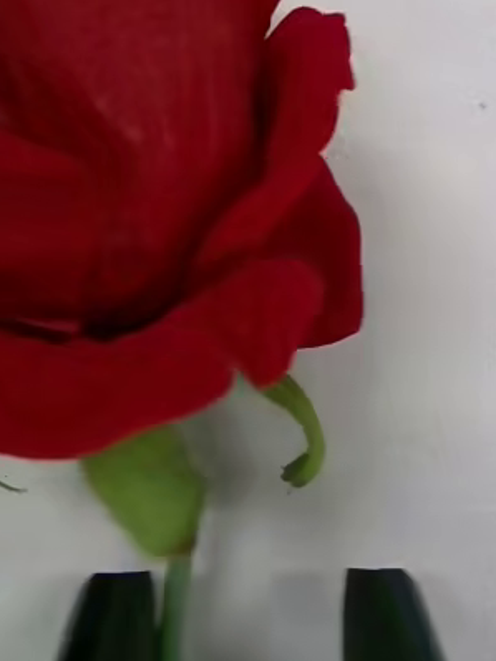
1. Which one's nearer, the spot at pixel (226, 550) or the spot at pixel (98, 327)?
spot at pixel (98, 327)
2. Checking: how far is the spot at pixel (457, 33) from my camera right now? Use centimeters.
11.4
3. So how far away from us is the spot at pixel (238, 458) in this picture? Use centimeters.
11.3
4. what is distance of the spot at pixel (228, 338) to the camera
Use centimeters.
6.5
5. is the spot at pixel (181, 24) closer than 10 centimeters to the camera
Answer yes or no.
Yes.
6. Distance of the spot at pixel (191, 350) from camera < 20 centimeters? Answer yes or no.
Yes.
